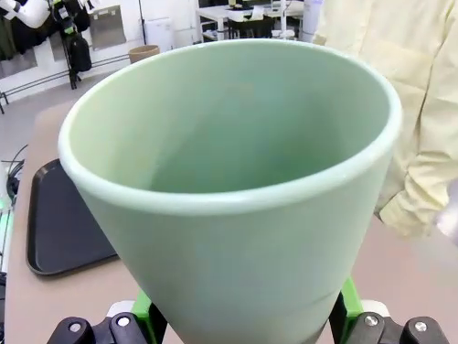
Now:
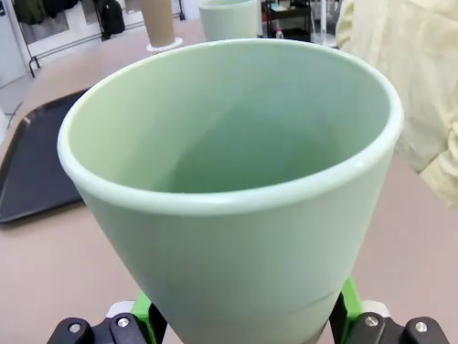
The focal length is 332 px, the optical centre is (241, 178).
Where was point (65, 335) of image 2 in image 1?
on the gripper
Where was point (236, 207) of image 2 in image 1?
moved
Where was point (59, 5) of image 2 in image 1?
[29, 41]
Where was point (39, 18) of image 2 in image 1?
[9, 54]
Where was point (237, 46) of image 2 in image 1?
moved
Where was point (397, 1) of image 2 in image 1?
hidden
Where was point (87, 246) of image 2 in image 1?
[136, 290]
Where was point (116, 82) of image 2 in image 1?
on the gripper
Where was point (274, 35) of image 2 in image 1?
hidden
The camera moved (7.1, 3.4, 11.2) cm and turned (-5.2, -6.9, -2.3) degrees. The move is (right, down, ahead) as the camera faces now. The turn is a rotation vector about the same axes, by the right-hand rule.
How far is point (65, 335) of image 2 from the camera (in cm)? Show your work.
Same point in image 1: it moves with the camera, so can't triangulate
Depth ≈ 8.9 cm
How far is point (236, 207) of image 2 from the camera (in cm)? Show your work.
Same point in image 1: it moved, so can't triangulate
Depth ≈ 5.2 cm
